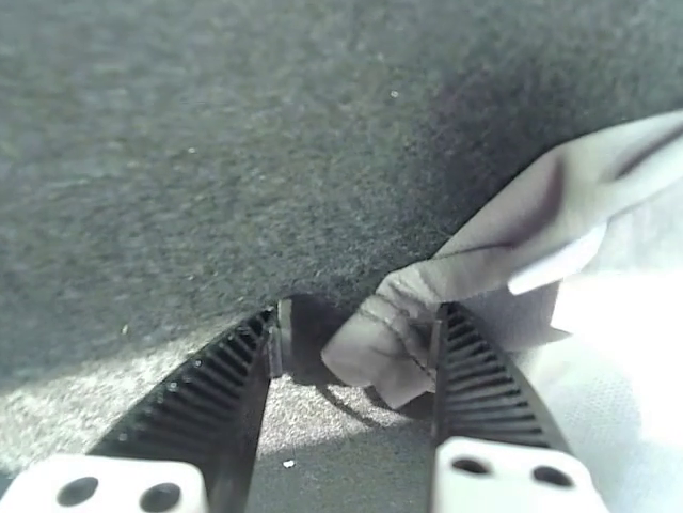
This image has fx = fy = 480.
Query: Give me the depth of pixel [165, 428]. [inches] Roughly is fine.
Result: Pixel [165, 428] sits about 3 in away.
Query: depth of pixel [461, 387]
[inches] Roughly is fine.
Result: I'd estimate 4 in.
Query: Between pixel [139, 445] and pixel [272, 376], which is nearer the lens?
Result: Pixel [139, 445] is in front.
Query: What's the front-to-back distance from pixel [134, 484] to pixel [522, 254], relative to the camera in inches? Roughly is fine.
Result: 2 in more distance.
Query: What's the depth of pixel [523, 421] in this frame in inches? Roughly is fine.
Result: Depth: 4 in.
